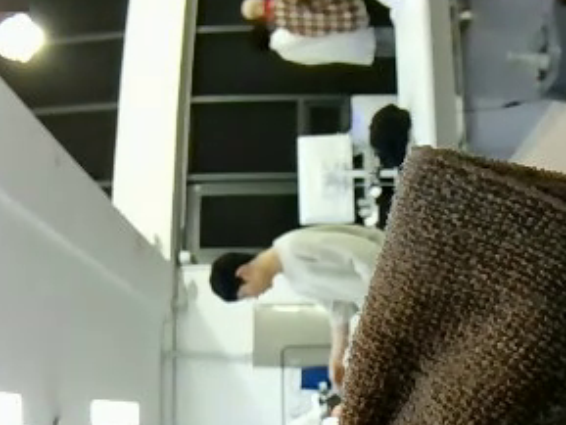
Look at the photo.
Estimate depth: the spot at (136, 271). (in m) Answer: 5.29 metres
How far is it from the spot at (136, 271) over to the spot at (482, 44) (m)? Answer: 3.14 metres
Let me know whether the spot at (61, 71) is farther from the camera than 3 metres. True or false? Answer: true
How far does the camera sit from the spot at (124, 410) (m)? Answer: 4.69 metres
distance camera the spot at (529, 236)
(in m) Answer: 0.11 metres
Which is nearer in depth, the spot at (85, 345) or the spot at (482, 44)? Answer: the spot at (482, 44)
